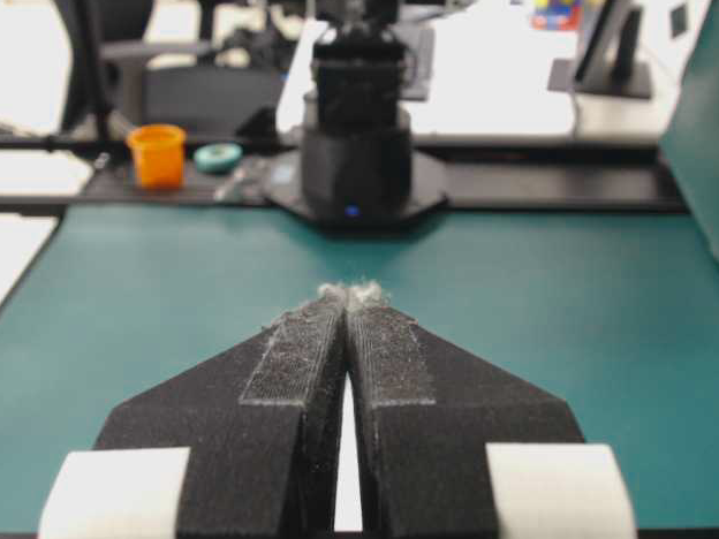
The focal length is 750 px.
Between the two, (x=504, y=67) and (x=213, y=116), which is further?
(x=213, y=116)

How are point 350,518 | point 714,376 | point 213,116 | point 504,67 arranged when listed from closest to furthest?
point 350,518 → point 714,376 → point 504,67 → point 213,116

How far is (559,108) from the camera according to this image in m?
1.09

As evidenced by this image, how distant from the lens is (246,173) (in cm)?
90.2

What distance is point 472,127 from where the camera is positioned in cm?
101.1

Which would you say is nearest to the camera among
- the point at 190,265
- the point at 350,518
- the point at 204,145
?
the point at 350,518

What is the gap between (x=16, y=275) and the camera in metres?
0.71

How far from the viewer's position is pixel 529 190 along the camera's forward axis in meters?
0.90

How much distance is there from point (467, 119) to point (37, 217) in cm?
56.8

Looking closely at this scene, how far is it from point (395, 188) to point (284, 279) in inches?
6.66

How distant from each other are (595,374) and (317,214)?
1.083 ft

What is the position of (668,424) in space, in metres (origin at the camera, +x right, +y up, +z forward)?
(0.227, -0.114, 0.549)

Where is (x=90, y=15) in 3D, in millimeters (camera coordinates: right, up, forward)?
(-333, 315, 931)

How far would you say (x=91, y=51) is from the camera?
3.119ft

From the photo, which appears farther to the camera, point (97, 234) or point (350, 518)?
point (97, 234)

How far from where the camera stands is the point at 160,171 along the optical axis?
0.88 meters

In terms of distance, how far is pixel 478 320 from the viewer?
0.66 meters

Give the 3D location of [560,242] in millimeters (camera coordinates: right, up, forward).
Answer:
(214, 29, 797)

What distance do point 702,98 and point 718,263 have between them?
0.17 m

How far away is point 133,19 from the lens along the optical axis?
1.75 meters

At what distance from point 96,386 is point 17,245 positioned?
0.28 metres

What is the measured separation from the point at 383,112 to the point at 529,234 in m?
0.21

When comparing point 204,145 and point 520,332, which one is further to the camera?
point 204,145
